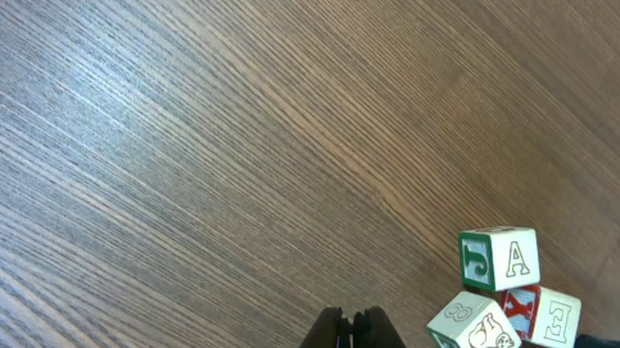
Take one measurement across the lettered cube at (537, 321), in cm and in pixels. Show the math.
Actual size: about 2.9 cm
Opposite edges: (531, 342), (547, 289)
Apparent size = sqrt((547 - 531)^2 + (342 - 289)^2) = 55 px
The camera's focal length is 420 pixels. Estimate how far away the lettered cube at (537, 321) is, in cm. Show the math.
Distance = focal length * actual size / apparent size = 420 * 2.9 / 55 = 22.1 cm
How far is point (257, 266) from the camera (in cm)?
20.1
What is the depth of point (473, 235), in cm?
22.8
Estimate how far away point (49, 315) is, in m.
0.171
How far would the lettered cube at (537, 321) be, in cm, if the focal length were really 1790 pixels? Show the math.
Distance = focal length * actual size / apparent size = 1790 * 2.9 / 55 = 94.4 cm
